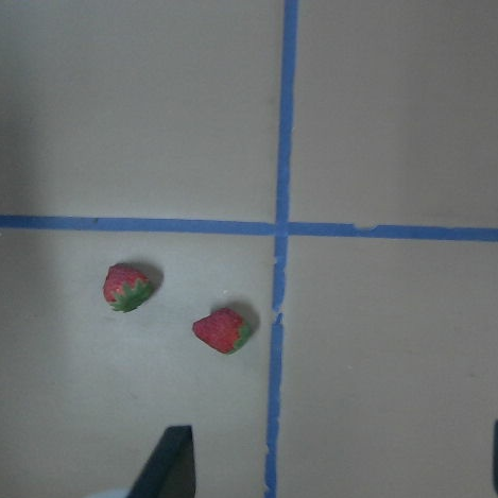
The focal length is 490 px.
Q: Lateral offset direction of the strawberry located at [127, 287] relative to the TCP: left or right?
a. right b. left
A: b.
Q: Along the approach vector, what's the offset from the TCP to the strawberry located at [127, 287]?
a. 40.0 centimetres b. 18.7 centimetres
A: b.
